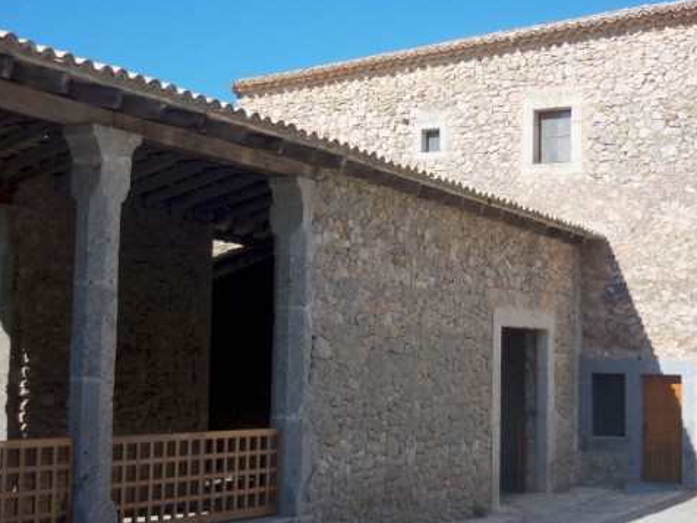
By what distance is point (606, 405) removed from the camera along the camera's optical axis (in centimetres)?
1560

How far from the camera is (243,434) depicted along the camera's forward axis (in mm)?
8935

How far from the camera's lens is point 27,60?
21.7ft

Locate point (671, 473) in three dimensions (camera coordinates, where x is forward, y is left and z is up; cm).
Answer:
(1505, -452, -297)

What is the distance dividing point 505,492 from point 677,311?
3.55m

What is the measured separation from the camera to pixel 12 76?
22.0 feet

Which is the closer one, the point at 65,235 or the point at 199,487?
the point at 199,487

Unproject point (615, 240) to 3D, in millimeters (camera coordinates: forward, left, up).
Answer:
(15578, -3879, 297)

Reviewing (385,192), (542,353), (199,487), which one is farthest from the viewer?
(542,353)

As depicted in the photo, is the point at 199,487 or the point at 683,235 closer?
the point at 199,487

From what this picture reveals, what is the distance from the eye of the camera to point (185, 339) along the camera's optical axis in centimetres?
1231

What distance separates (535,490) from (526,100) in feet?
18.9

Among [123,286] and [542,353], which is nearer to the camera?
[123,286]

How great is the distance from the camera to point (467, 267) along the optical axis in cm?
1214

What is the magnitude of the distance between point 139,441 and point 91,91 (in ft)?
8.57

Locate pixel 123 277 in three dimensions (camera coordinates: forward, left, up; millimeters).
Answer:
(11509, 2379, -170)

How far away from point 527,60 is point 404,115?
2172 mm

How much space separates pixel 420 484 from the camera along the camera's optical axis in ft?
36.5

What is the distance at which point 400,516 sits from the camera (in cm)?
1075

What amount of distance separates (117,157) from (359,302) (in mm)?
3248

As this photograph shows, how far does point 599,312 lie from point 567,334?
70cm

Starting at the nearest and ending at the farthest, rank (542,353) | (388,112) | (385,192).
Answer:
1. (385,192)
2. (542,353)
3. (388,112)

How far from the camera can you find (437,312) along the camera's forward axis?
1148 centimetres
